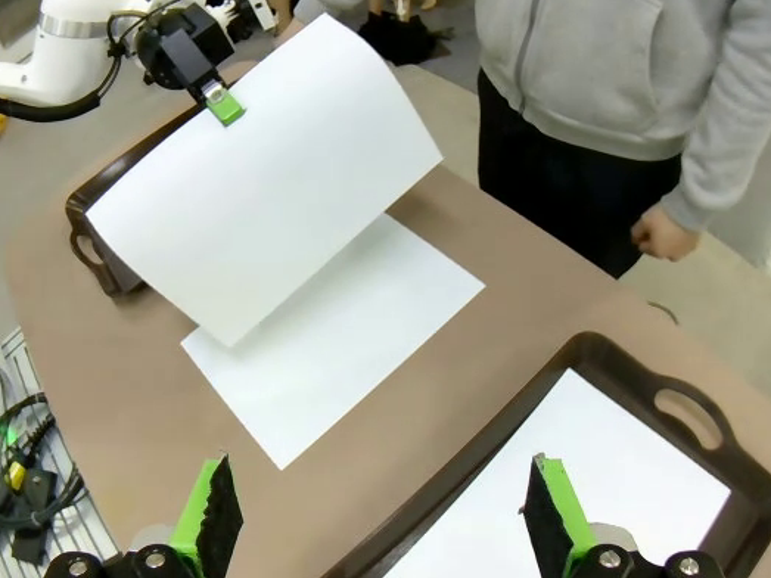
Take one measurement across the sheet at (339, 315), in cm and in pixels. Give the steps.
Actual size ~ 29.1 cm
Endpoints: (230, 407), (426, 244)
Size in the image = sqrt((426 - 230)**2 + (407 - 244)**2) = 255 px
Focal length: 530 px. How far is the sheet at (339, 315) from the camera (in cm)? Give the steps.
Distance from the camera = focal length * actual size / size in the image = 530 * 29.1 / 255 = 60.5 cm
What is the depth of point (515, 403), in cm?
48.0
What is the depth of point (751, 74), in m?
0.40
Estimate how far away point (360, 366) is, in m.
0.55
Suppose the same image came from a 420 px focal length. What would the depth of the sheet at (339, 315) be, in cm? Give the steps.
Distance from the camera = focal length * actual size / size in the image = 420 * 29.1 / 255 = 47.9 cm
